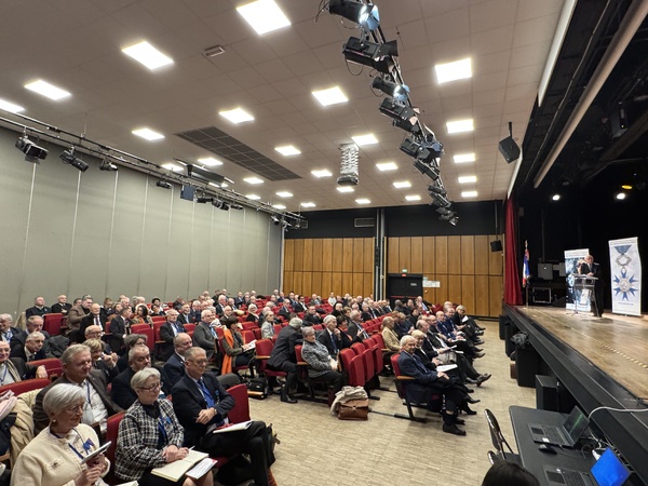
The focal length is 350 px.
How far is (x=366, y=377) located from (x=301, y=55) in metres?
4.69

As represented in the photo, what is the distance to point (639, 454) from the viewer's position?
65.6 inches

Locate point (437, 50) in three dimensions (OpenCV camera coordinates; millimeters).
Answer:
(1534, -2595, 4742)

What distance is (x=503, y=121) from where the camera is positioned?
685 cm

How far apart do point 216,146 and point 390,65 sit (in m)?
5.99

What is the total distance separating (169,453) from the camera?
2256mm

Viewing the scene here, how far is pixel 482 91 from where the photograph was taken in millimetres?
5758

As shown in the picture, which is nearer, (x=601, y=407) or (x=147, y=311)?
(x=601, y=407)

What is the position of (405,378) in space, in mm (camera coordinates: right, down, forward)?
(991, 1647, 4281)

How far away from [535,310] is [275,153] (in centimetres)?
793

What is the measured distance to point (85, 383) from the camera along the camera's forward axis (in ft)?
9.38

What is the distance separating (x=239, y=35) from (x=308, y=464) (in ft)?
16.3

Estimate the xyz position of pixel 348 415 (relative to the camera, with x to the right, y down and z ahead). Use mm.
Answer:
(300, 2124, 4344)

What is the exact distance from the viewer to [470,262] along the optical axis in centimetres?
1542

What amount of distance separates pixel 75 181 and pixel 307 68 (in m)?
8.03

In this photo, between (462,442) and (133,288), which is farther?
(133,288)

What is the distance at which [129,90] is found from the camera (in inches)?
236

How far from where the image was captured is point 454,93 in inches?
230

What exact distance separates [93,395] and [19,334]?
2.92 meters

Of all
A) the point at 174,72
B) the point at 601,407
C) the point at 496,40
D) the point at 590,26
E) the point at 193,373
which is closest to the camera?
the point at 601,407

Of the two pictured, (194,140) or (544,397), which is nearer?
(544,397)

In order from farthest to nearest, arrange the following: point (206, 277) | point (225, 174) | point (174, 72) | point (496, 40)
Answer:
point (206, 277) > point (225, 174) > point (174, 72) > point (496, 40)

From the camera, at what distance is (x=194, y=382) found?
9.52 ft
